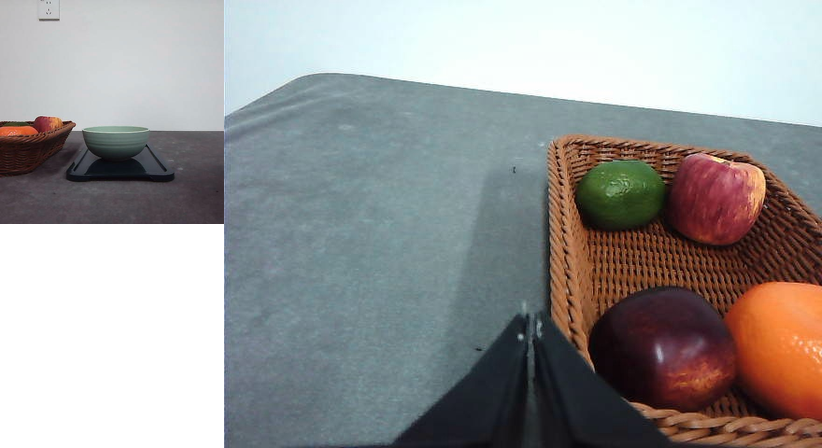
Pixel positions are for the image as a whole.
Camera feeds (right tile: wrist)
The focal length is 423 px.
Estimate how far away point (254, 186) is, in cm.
38.4
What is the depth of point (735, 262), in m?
0.35
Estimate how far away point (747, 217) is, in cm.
32.8
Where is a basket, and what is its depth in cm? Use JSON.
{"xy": [562, 261], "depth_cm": 23.6}
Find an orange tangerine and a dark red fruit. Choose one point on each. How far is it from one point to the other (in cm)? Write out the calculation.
Orange tangerine: pixel (780, 346), depth ≈ 20.4 cm
Dark red fruit: pixel (662, 347), depth ≈ 19.1 cm
Offset across the image ≈ 6.0 cm
Depth offset = 20.4 - 19.1 = 1.3 cm
Straight-line distance = √(offset across the image² + depth offset²) = √(6.0² + 1.3²) = 6.1 cm
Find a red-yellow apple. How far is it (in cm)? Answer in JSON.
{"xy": [716, 197], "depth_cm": 32.3}
